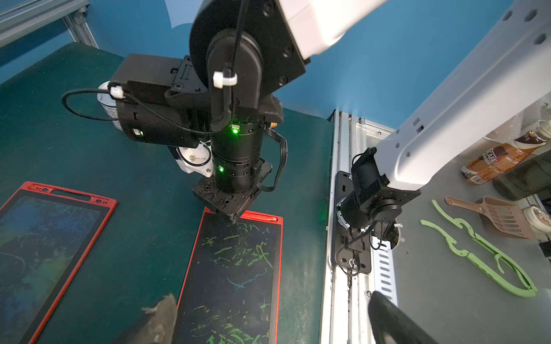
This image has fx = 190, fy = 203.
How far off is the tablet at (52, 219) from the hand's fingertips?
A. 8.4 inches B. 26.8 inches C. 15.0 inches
C

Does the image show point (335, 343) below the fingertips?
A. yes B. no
A

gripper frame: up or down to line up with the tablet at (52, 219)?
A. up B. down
B

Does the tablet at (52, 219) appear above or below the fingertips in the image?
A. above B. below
A

